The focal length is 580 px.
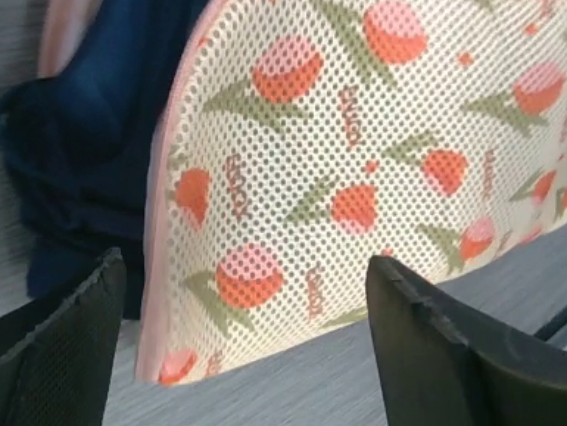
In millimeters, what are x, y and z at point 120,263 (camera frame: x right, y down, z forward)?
(-41, 12, 143)

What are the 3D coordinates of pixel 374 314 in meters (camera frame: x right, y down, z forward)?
(0.022, 0.024, 0.141)

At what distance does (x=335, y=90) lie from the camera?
0.639ft

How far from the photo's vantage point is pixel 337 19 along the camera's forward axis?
7.32 inches

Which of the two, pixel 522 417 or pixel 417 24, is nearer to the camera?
pixel 522 417

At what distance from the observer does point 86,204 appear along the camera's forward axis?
0.166m

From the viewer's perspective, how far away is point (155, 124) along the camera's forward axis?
161 millimetres

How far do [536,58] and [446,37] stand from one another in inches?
1.75

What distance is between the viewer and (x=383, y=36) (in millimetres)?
199

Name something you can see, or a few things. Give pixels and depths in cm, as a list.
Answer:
- soft navy bra (117, 102): 15.6 cm

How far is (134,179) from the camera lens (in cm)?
16.4

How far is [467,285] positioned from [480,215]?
12.6 cm

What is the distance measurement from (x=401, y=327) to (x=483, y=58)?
5.64 inches

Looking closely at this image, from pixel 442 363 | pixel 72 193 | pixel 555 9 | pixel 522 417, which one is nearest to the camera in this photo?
pixel 522 417

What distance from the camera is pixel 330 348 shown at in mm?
291

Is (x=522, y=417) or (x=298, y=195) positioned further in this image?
(x=298, y=195)

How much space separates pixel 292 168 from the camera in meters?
0.192
